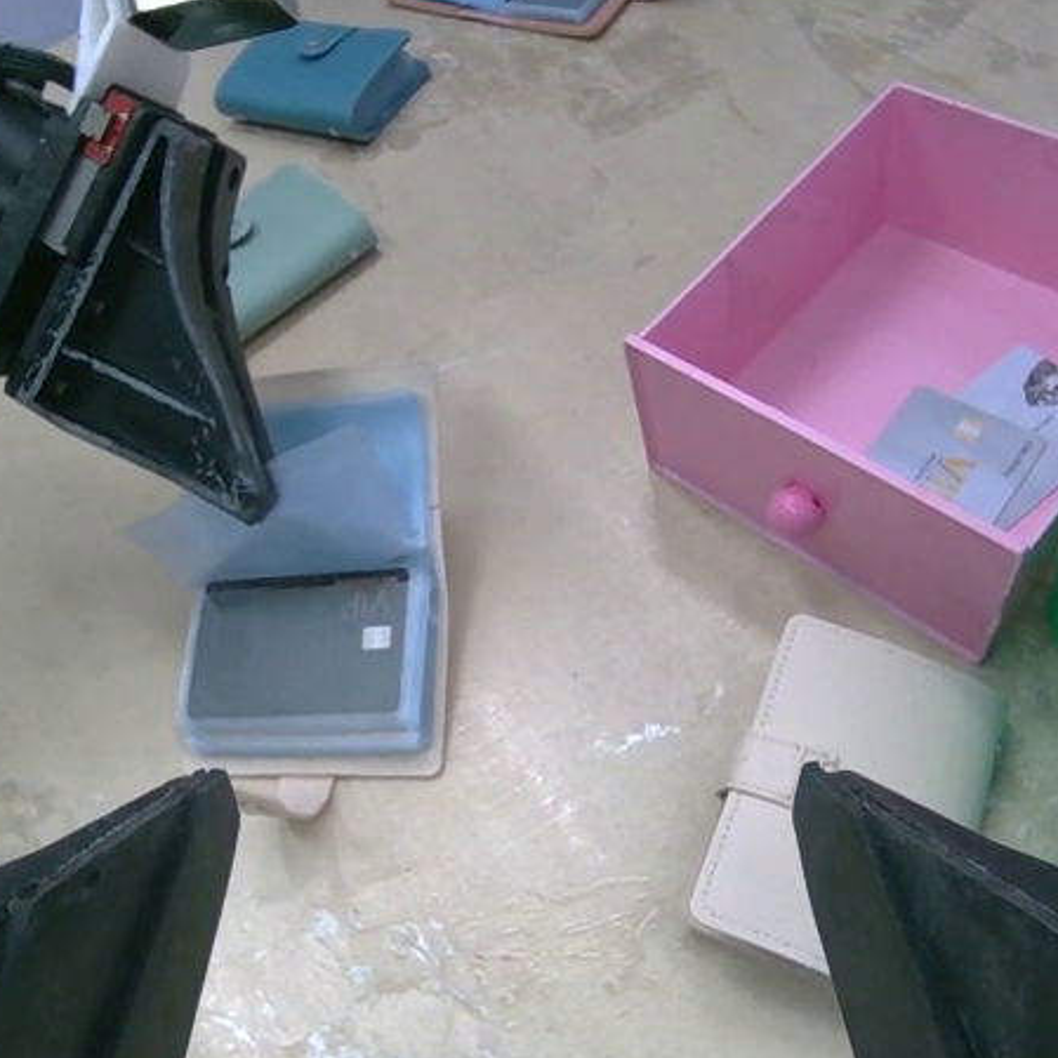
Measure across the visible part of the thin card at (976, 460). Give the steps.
Physical size ≈ 5.3 cm
Edges: (896, 417), (1021, 484)
Size in pixels = √((1021 - 896)² + (484 - 417)²) = 142 px
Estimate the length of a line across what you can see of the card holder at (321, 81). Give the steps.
Physical size ≈ 11.8 cm
Edges: (224, 73), (419, 89)
Size in pixels = √((419 - 224)² + (89 - 73)²) = 196 px
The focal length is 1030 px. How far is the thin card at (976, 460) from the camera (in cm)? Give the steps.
Depth = focal length × physical size / size in pixels = 1030 × 5.3 / 142 = 38.4 cm
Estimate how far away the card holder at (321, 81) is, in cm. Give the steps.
Depth = focal length × physical size / size in pixels = 1030 × 11.8 / 196 = 62.0 cm
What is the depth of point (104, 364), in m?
0.325
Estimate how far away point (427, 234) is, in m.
0.529
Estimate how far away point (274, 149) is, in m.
0.595
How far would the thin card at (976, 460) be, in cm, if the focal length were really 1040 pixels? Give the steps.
Depth = focal length × physical size / size in pixels = 1040 × 5.3 / 142 = 38.8 cm
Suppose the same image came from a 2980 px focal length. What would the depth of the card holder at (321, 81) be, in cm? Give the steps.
Depth = focal length × physical size / size in pixels = 2980 × 11.8 / 196 = 179.4 cm
